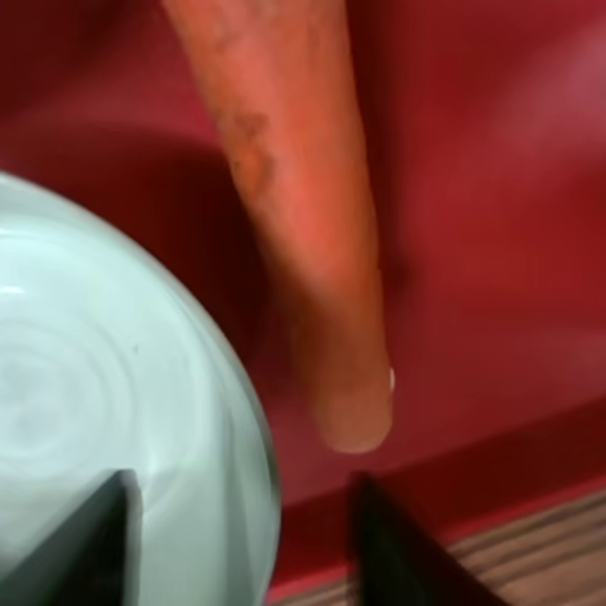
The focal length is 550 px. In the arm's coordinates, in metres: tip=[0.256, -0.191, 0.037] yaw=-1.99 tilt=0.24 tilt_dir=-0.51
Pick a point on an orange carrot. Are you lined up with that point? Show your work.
Orange carrot: at (266, 44)
Where the gripper would land: (239, 397)
Error right in the image: about 0.003 m
Error up in the image: about 0.077 m
Image right, in the arm's axes = (cos(yaw), sin(yaw)) = (cos(-1.99), sin(-1.99)) = (-0.407, -0.913)
Image up, in the arm's axes = (-sin(yaw), cos(yaw)) = (0.913, -0.407)
Move = error right * image right + error up * image up = 0.003 * (-0.407, -0.913) + 0.077 * (0.913, -0.407) = (0.069, -0.034) m
Goal = tip + move = (0.256, -0.191) + (0.069, -0.034) = (0.325, -0.225) m
Distance to move = sqrt(0.069^2 + (-0.034)^2) = 0.077 m
Lined up (within 0.02 m)? 0.077 >= 0.02, so no
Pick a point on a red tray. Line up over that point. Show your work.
Red tray: at (546, 103)
Where the gripper would land: (239, 397)
Error right in the image: about 0.069 m
Error up in the image: about 0.073 m
Image right, in the arm's axes = (cos(yaw), sin(yaw)) = (cos(-1.99), sin(-1.99)) = (-0.407, -0.913)
Image up, in the arm's axes = (-sin(yaw), cos(yaw)) = (0.913, -0.407)
Move = error right * image right + error up * image up = 0.069 * (-0.407, -0.913) + 0.073 * (0.913, -0.407) = (0.039, -0.093) m
Goal = tip + move = (0.256, -0.191) + (0.039, -0.093) = (0.295, -0.284) m
Distance to move = sqrt(0.039^2 + (-0.093)^2) = 0.101 m
Lined up before the move (within 0.02 m)? 0.101 >= 0.02, so no
